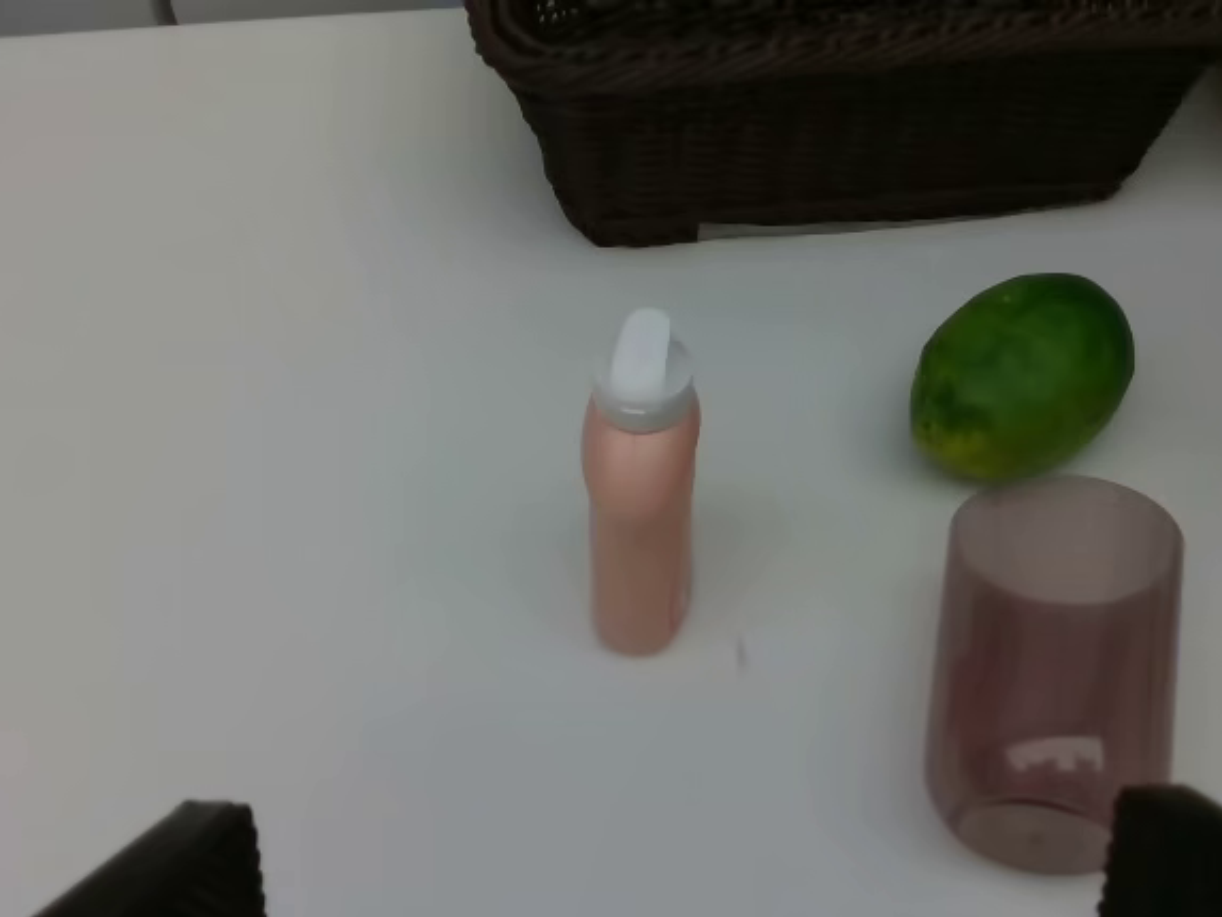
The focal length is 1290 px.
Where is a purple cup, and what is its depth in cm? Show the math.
Pixel: (1052, 672)
Endpoints: (1035, 873), (1077, 477)
Apparent size = √((1077 - 1035)² + (873 - 477)²) = 398 px
Actual size ≈ 10.9 cm
Depth = focal length × actual size / apparent size = 1290 × 10.9 / 398 = 35.3 cm
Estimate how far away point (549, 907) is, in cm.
36.1
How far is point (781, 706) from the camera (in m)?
0.398
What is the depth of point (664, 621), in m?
0.400
